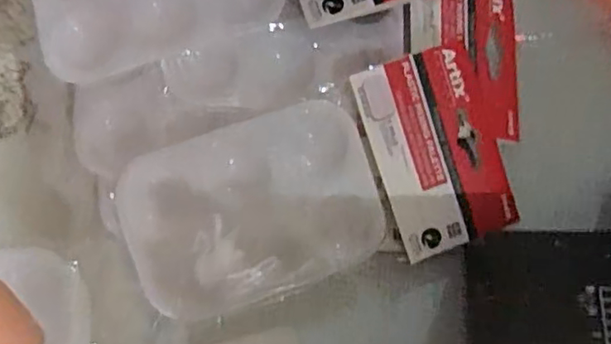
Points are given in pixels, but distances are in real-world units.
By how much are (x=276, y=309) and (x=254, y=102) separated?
0.105 m

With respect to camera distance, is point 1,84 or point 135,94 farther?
point 1,84

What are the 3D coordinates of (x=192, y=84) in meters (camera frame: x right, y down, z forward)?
(-0.056, -0.043, 0.297)

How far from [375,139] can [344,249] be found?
5.7 centimetres

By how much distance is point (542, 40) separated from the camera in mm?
347

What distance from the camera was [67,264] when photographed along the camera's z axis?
0.287 m

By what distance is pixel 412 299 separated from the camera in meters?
0.315

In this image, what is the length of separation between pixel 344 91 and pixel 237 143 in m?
0.061

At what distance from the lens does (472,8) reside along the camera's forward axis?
0.333 meters

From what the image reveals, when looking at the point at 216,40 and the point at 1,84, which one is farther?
the point at 1,84

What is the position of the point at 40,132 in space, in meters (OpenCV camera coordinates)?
(-0.149, -0.022, 0.334)

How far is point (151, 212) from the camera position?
29.6 centimetres

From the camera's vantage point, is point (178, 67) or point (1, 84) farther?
point (1, 84)

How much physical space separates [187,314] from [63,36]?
5.95 inches

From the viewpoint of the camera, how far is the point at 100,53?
11.53 inches

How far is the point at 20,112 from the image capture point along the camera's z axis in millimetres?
336

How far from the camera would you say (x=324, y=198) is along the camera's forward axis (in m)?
0.297

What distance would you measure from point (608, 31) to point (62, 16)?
0.301 m

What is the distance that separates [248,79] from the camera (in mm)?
298

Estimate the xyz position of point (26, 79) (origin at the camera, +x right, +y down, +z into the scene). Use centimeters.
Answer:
(-16.0, -5.3, 34.2)

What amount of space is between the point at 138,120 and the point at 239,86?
0.056 m
